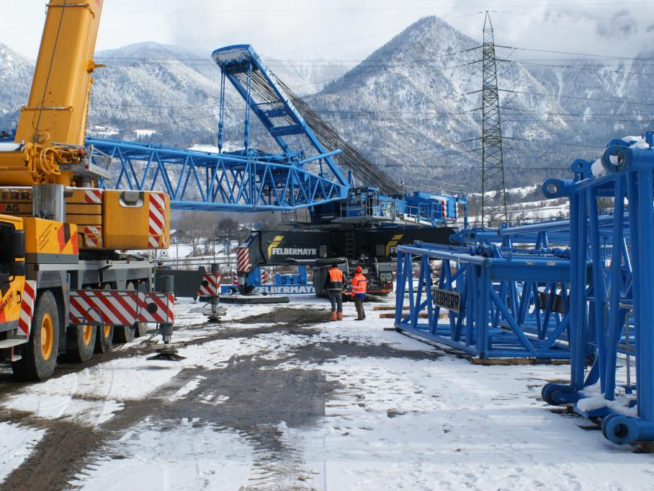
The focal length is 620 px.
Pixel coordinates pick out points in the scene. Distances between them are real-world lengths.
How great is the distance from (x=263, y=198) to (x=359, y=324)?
1217 centimetres

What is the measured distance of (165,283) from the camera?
9454 millimetres

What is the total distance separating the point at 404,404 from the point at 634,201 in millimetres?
3095

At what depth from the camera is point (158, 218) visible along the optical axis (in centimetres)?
978

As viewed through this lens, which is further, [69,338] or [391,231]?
[391,231]

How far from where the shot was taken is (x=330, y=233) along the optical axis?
995 inches

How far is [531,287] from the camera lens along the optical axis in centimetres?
1242

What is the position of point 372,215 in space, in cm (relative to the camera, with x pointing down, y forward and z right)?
(-120, 2498, 183)

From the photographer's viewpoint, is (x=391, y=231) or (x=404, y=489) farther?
(x=391, y=231)

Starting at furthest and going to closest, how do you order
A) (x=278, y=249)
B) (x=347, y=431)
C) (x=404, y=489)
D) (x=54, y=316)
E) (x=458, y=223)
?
(x=458, y=223)
(x=278, y=249)
(x=54, y=316)
(x=347, y=431)
(x=404, y=489)

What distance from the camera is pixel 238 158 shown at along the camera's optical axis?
23.0m

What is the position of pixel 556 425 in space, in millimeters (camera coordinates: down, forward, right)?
(1693, 5801, 2166)

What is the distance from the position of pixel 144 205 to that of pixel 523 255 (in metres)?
6.08

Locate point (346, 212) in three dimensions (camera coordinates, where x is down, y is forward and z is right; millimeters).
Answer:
(-1401, 26013, 808)

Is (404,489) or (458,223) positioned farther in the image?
(458,223)

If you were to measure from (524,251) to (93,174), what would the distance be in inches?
314

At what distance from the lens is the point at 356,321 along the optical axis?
14951 mm

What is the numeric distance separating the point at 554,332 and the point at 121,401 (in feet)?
20.7

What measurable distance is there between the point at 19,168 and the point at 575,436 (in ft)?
27.0

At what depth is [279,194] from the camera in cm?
2582

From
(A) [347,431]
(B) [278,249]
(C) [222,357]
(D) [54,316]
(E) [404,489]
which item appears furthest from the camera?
(B) [278,249]

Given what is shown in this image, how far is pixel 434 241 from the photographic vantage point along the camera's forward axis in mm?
23970

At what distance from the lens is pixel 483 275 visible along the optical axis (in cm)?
928
